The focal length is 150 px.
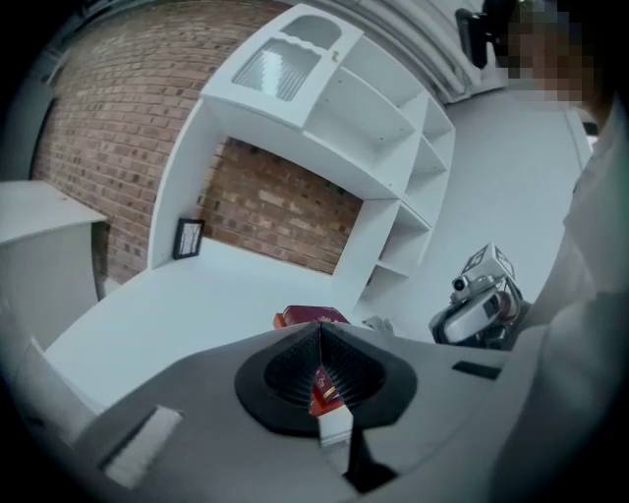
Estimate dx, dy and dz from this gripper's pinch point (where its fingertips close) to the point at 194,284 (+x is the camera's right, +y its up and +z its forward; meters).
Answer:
(-0.369, -0.047, 0.251)

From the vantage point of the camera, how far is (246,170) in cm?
57.8

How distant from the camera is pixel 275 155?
1.966 ft

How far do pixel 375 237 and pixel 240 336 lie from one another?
554mm

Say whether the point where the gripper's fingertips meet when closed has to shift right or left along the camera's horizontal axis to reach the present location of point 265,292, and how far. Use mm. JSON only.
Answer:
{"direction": "left", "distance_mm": 192}

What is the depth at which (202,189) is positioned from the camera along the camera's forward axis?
53.6cm

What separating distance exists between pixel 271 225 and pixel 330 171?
357 mm

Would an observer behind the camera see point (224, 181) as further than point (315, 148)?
Yes

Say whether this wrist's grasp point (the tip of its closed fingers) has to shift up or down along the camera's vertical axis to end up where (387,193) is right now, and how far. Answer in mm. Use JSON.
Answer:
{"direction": "up", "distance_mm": 271}

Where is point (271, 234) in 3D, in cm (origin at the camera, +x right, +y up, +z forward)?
(-21.5, 7.8, 69.1)

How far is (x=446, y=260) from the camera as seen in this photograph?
548 millimetres

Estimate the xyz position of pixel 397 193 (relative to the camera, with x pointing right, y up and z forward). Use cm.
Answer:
(30.0, 21.4, 49.5)

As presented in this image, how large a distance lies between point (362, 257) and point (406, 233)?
13.62 inches

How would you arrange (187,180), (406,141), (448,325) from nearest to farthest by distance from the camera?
(448,325)
(187,180)
(406,141)

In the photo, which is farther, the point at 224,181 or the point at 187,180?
the point at 224,181

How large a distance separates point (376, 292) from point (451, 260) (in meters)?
0.416

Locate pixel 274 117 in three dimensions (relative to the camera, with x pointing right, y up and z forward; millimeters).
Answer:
(-108, 342, 299)

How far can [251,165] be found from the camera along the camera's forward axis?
0.579 meters

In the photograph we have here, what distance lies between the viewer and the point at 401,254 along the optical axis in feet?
2.397

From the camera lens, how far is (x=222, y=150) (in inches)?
20.43

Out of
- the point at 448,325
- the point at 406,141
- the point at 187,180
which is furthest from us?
the point at 406,141

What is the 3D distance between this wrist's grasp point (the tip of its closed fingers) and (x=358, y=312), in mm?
596

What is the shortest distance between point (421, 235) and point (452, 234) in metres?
0.156

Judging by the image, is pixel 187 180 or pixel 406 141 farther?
pixel 406 141

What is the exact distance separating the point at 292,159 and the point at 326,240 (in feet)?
1.398

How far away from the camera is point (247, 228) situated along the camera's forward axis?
64.7cm

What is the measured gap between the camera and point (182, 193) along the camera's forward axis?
36.1cm
